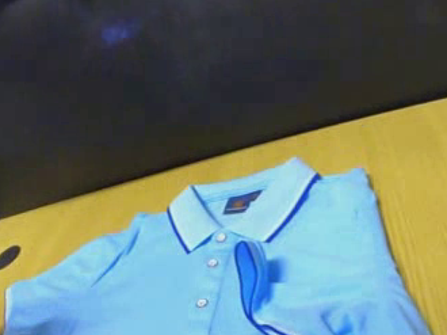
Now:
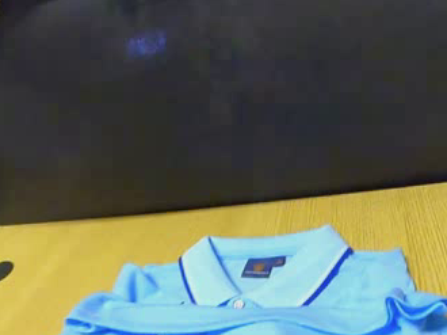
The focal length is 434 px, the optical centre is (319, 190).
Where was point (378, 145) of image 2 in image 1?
[333, 84]
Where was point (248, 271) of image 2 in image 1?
[228, 209]
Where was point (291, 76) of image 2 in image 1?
[242, 32]
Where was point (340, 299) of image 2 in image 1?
[310, 219]
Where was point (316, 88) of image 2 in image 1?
[266, 40]
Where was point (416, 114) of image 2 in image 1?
[362, 51]
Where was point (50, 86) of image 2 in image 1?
[29, 77]
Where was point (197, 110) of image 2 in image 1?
[163, 76]
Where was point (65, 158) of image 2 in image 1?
[54, 140]
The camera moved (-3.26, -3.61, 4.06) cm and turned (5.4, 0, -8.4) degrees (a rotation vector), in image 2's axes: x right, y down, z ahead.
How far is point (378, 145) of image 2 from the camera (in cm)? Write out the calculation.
In image 1: (333, 84)
Lens distortion: too large to triangulate
Estimated depth ≈ 48.8 cm
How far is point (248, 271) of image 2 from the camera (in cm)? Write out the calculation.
In image 1: (228, 209)
Lens distortion: too large to triangulate
Estimated depth ≈ 41.7 cm
